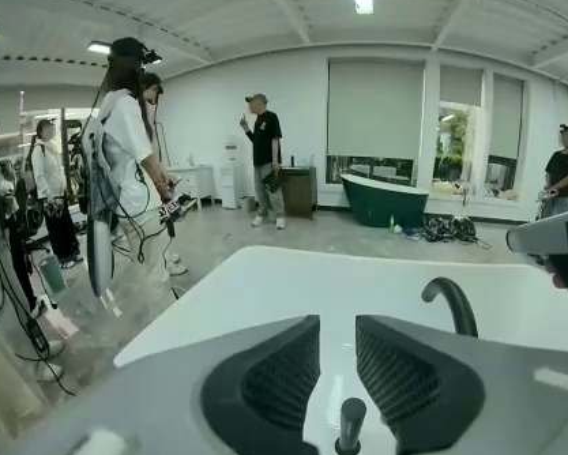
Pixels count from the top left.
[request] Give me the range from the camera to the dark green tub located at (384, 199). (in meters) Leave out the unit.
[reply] 2.30
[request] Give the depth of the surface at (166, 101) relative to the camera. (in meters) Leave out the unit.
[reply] 3.72
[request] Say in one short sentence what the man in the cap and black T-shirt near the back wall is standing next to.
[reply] He is standing next to a dark brown cabinet.
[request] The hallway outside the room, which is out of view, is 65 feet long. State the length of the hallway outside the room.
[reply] 65 feet
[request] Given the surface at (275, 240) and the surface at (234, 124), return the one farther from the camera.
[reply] surface at (234, 124)
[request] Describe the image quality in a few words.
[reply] Wide-angle distortion, slightly soft and hazy
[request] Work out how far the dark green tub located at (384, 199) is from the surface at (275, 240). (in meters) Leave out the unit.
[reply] 1.41
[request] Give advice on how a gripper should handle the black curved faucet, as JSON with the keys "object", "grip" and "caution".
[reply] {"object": "black curved faucet", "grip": "close the jaws gently around the spout", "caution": "avoid pulling hard or bending it, as it may be fixed in place"}
